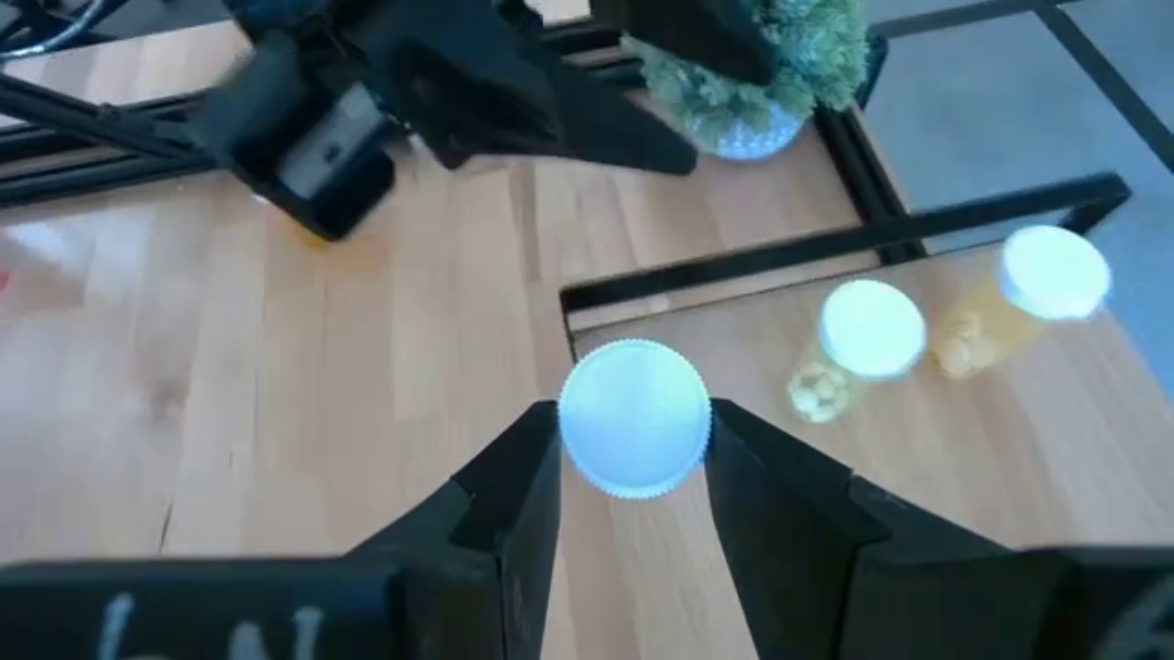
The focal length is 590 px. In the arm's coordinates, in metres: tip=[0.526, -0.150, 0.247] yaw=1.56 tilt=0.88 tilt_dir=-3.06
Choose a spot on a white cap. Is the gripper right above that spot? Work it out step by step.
White cap: pixel (631, 420)
Where the gripper would land: (640, 424)
Offset right in the picture ≈ -0.001 m
Offset up in the picture ≈ -0.001 m
Picture right, in the arm's axes = (cos(yaw), sin(yaw)) = (cos(1.56), sin(1.56)) = (0.011, 1.000)
Picture up, in the arm's axes = (-sin(yaw), cos(yaw)) = (-1.000, 0.011)
Move = offset right * picture right + offset up * picture up = -0.001 * (0.011, 1.000) + (-0.001) * (-1.000, 0.011) = (0.001, -0.001) m
New position = tip + move = (0.526, -0.150) + (0.001, -0.001) = (0.527, -0.151) m
Distance to move = sqrt(0.001^2 + (-0.001)^2) = 0.001 m
Lined up (within 0.02 m)? 0.001 < 0.02, so yes
